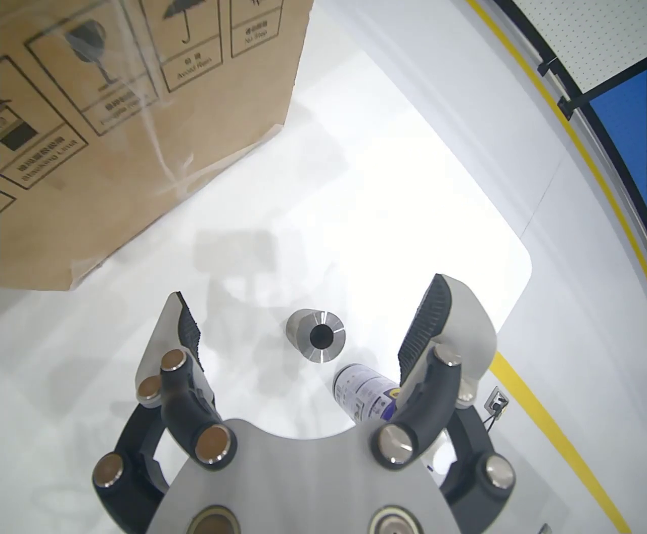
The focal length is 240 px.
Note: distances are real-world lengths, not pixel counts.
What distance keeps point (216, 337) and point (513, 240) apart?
0.366 metres

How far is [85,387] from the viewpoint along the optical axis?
0.182 metres

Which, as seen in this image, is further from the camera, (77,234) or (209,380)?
(209,380)

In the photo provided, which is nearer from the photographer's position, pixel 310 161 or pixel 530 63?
pixel 310 161

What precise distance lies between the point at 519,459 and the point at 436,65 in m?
1.947

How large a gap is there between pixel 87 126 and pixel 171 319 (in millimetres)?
89

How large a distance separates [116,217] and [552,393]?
69.28 inches

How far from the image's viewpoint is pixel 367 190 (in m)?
0.256

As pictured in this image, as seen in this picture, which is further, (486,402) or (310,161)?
(486,402)

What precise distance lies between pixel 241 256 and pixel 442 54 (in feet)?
5.459

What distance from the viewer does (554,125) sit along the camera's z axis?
1393 millimetres

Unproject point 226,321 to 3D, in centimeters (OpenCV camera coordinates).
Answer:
(-7.9, 4.6, 21.3)

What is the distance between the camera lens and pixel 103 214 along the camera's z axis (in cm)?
14.6

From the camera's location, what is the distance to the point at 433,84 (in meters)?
1.149

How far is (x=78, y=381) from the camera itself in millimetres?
181

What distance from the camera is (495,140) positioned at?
4.004 ft

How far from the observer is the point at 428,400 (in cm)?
6.7

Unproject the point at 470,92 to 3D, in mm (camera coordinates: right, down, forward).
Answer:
(819, -942, 1217)

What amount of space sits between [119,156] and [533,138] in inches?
76.35

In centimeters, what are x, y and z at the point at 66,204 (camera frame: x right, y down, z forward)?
(-12.9, -3.4, 11.8)

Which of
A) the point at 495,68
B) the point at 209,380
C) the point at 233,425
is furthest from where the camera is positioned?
the point at 495,68

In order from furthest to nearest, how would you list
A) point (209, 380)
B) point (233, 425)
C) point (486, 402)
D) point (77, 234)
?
point (486, 402), point (209, 380), point (77, 234), point (233, 425)

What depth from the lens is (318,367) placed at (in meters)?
0.230
